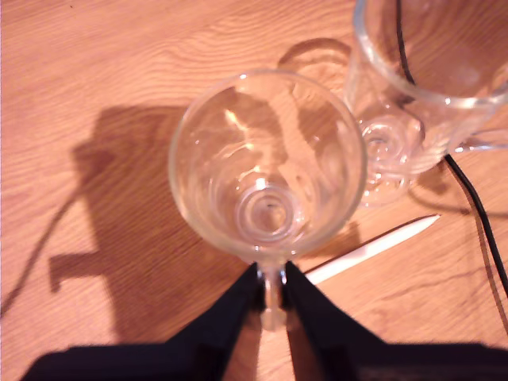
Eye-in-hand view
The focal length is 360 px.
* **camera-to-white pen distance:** 22.6 cm
